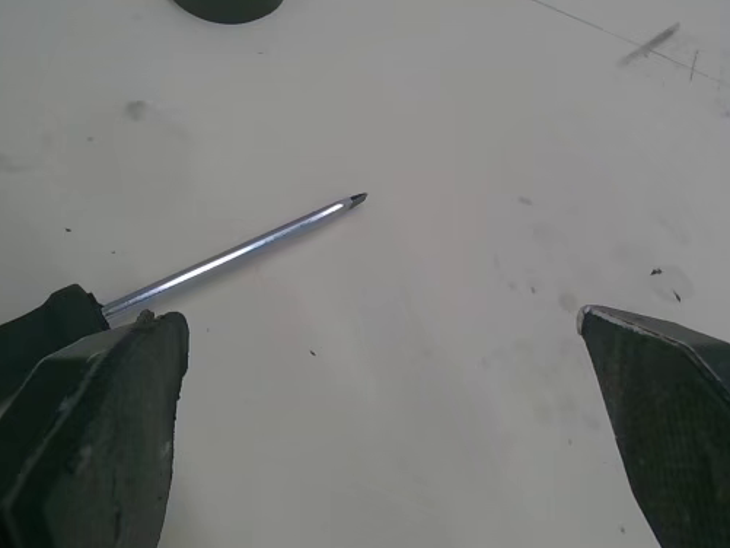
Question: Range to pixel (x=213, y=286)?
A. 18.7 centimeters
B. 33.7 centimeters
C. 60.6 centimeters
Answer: A

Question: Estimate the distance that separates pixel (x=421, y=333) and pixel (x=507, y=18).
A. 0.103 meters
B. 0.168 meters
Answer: B

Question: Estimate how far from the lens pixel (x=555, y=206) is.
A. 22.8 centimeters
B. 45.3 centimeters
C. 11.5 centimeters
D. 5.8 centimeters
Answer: A

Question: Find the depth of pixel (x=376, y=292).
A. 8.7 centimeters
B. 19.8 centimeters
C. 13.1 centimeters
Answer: B

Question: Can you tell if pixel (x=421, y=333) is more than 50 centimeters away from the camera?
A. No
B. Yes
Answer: A

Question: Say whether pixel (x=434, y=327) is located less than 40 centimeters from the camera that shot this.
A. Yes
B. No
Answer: A

